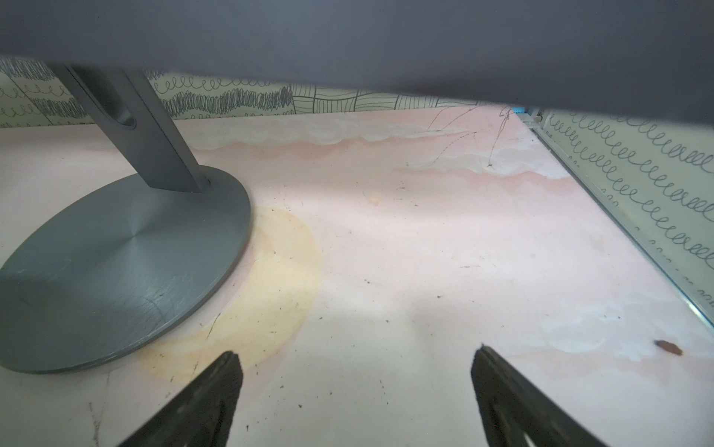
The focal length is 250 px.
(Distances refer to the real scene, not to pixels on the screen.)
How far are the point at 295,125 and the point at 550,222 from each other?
0.328m

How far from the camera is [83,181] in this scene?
12.07 inches

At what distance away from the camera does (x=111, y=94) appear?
191 millimetres

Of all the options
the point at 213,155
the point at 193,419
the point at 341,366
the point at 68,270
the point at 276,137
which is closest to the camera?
the point at 193,419

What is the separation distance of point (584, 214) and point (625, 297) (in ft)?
0.262

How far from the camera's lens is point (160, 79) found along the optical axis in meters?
0.376

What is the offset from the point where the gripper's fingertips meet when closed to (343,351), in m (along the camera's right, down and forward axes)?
(-0.008, 0.033, 0.074)

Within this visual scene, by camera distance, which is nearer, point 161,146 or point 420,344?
point 420,344

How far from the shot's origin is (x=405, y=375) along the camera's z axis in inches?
6.27

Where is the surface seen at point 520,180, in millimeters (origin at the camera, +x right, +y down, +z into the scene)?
(181, -38, 271)

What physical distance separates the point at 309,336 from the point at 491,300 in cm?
13.7

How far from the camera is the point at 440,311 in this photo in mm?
184

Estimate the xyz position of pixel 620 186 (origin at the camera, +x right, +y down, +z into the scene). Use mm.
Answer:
(319, -35, 298)

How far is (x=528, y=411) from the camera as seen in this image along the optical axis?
66 millimetres

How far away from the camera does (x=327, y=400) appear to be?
0.152m

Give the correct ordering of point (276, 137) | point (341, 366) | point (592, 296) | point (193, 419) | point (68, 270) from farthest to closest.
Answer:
point (276, 137) → point (68, 270) → point (592, 296) → point (341, 366) → point (193, 419)

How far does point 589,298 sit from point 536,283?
0.035 meters

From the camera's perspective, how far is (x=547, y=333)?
172mm

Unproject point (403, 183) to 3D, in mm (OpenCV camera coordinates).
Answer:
(55, -36, 275)

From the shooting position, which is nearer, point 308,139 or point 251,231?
point 251,231

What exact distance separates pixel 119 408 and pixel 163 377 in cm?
2.5

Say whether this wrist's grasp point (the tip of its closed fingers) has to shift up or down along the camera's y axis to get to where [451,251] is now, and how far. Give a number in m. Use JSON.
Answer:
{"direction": "up", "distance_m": 0.024}

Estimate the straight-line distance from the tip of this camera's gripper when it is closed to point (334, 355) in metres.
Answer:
0.082

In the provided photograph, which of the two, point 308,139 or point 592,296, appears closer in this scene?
point 592,296

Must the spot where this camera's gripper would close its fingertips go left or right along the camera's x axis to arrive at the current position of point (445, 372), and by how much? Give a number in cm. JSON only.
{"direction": "right", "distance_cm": 5.8}

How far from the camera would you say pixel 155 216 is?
9.81 inches

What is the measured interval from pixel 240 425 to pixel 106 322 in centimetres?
12.9
